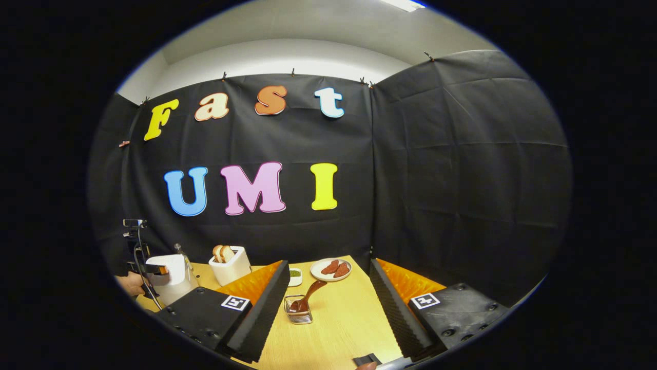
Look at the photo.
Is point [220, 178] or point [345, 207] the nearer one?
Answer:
point [220, 178]
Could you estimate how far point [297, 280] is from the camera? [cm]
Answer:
about 62.8 centimetres
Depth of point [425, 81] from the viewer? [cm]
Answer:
about 65.2 centimetres
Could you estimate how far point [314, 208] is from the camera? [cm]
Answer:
about 96.2 centimetres
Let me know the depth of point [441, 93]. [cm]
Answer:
about 59.0 centimetres
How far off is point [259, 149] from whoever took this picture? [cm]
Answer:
about 86.1 centimetres
